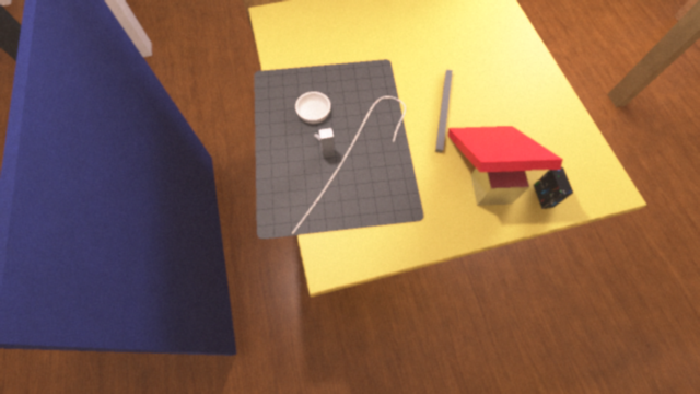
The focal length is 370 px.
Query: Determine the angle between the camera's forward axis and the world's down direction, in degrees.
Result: 24 degrees
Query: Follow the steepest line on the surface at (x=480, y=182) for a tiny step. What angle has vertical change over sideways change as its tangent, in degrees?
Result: 90 degrees
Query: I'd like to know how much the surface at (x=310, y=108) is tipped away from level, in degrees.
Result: 1 degree
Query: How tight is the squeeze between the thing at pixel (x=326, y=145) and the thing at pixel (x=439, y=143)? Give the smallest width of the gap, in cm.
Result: 23.6 cm
